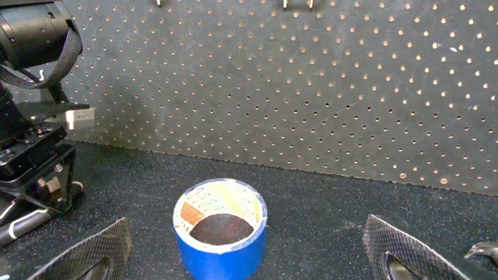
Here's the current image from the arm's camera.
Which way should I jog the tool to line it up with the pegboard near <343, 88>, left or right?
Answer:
right
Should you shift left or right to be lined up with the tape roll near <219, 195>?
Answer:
left
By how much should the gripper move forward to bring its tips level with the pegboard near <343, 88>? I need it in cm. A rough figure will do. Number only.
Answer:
23
